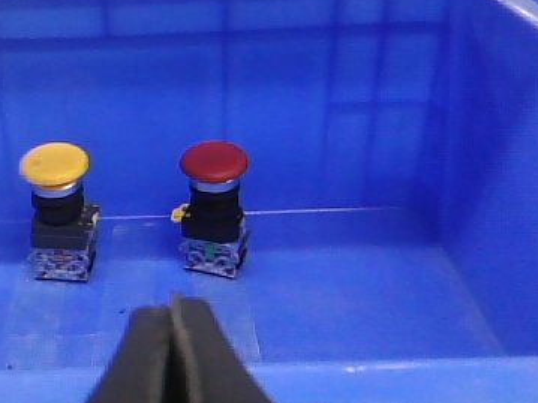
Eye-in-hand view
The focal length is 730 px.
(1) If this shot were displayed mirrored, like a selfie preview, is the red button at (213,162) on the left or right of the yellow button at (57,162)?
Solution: left
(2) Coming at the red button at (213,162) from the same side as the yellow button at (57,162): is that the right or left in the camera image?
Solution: left
